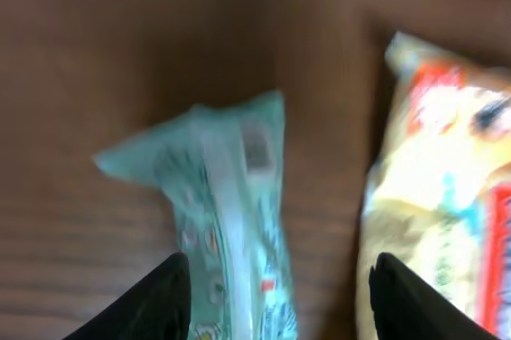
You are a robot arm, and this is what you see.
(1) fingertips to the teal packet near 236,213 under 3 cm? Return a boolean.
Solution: false
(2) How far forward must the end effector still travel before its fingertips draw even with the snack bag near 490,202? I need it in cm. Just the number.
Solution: 6.1
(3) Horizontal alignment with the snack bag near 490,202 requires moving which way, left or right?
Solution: right
